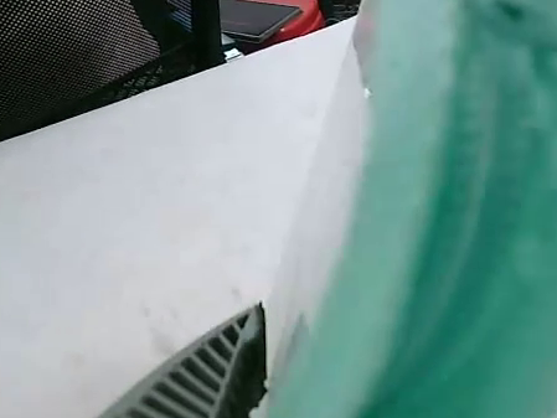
Depth to the spot at pixel (6, 347), please. No need to be exact.
30 centimeters
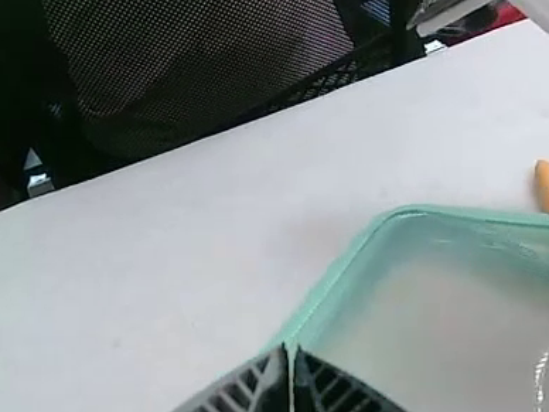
Depth to the spot at pixel (225, 330), please. No need to be exact.
31 centimeters
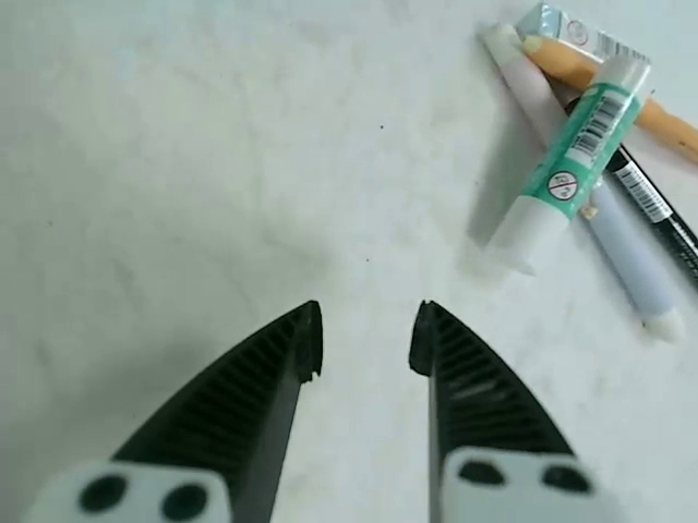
Depth to the glue stick at (573, 165), please. No need to be exact.
17 centimeters
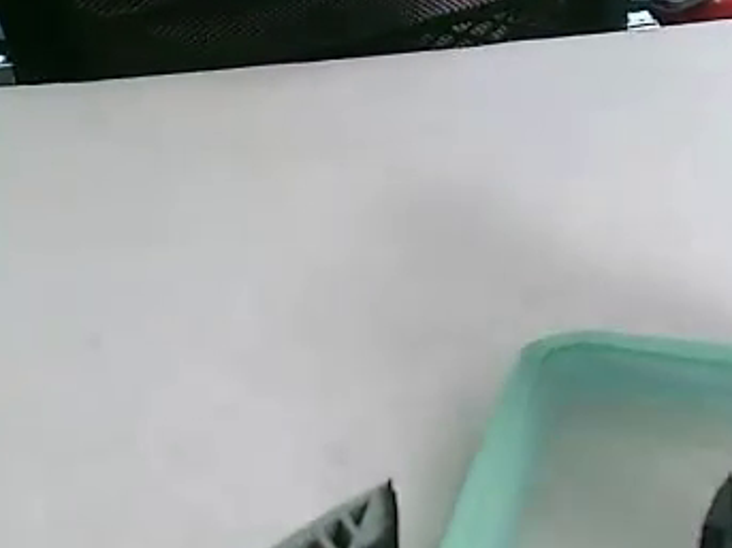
Depth to the spot at pixel (605, 352), please. No need to be exact.
29 centimeters
